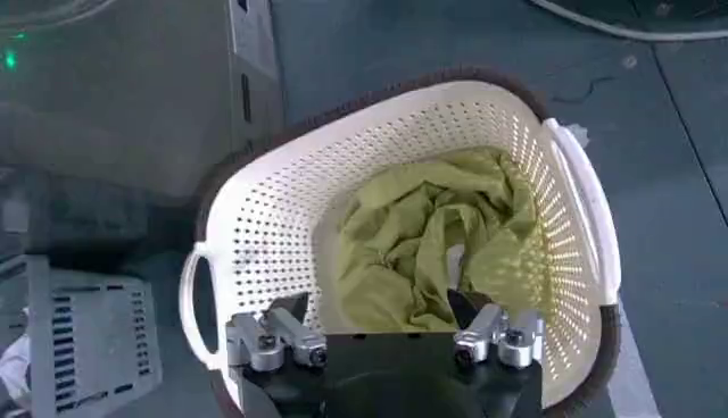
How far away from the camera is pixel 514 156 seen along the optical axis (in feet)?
1.54

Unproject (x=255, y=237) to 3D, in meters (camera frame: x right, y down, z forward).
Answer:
(-0.148, 0.032, 0.506)

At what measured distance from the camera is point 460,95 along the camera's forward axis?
1.282ft

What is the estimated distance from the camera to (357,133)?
0.46 metres

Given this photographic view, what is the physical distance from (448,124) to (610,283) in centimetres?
24.5

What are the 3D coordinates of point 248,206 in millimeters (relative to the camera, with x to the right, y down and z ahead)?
(-153, -10, 492)

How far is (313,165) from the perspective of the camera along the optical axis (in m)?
0.50

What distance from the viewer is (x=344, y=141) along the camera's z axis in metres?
0.47

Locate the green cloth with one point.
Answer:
(421, 240)

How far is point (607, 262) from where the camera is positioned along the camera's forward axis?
287mm

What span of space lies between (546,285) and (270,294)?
0.35 meters

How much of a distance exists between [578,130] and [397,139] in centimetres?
28.4

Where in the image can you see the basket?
[284, 182]

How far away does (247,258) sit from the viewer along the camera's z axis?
1.605ft

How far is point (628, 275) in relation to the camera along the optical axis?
505 millimetres

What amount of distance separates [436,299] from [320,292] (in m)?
0.20
